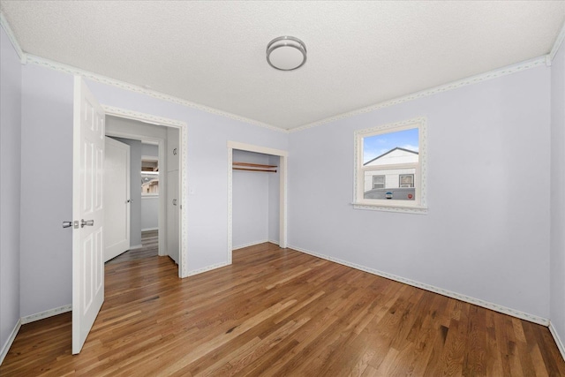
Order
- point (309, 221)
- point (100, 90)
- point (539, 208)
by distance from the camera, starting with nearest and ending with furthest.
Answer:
point (539, 208) → point (100, 90) → point (309, 221)

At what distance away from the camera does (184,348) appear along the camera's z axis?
1.68 m

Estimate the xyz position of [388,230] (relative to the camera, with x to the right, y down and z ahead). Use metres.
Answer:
(1.50, 0.60, 2.97)

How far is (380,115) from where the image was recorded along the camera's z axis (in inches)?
122

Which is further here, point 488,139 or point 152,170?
point 152,170

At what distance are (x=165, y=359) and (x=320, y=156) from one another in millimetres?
3348

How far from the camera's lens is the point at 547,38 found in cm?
177

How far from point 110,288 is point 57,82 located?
7.81ft

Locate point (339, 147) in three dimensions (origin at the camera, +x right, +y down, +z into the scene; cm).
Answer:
(97, -71, 359)

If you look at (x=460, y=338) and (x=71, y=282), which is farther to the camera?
(x=71, y=282)

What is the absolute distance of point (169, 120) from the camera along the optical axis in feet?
9.45

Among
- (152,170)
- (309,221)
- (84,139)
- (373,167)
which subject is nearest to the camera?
(84,139)

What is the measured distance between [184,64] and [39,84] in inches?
54.0

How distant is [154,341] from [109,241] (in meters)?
2.77

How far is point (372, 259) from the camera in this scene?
10.3ft

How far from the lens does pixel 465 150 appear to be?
2.39m

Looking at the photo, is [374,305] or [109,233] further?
[109,233]

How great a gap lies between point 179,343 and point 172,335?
0.13 metres

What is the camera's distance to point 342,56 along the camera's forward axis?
2.01 metres

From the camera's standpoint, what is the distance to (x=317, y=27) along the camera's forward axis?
1.64 meters

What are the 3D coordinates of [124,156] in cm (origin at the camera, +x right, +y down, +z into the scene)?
(-303, -61, 405)

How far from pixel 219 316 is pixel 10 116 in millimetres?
2478

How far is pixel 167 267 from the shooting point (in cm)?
335
